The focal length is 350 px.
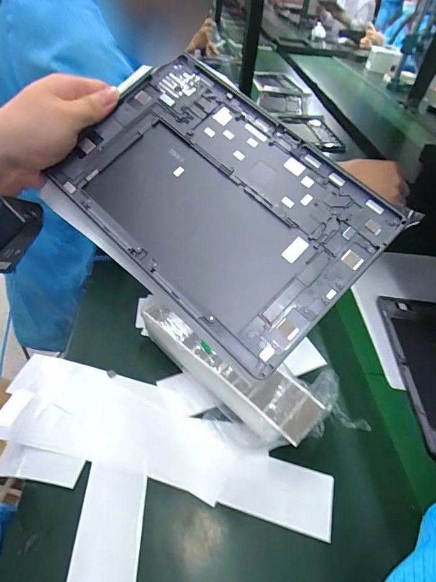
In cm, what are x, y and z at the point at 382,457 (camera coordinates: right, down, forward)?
(17.5, 17.7, 37.0)

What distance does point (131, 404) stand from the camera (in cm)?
41.3

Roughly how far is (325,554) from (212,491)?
0.114m

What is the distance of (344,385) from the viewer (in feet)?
1.549

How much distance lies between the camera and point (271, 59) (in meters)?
2.277

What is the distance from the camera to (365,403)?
45.8 centimetres

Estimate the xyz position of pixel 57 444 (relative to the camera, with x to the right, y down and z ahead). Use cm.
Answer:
(-17.0, 16.2, 36.9)

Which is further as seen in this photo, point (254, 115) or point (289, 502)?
point (289, 502)

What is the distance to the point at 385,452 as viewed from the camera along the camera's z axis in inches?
14.70

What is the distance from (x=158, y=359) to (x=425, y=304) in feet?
1.421

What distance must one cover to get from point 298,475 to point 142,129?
14.63 inches

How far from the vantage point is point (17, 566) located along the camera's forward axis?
0.994 feet

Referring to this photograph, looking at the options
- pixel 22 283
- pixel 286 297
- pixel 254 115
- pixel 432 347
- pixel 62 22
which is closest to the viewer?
pixel 286 297

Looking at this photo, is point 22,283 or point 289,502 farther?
point 22,283

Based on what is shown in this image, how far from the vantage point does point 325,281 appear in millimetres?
260

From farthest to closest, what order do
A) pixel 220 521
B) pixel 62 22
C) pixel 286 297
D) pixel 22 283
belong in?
pixel 22 283 > pixel 62 22 > pixel 220 521 > pixel 286 297

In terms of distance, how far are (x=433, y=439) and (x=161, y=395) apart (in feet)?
1.051

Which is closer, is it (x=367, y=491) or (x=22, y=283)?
(x=367, y=491)

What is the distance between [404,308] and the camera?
0.557 meters

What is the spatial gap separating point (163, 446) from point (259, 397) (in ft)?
0.384

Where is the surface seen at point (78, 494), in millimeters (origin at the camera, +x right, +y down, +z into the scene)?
(-136, 198, 340)

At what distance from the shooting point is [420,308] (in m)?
0.558

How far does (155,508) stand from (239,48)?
2670 mm
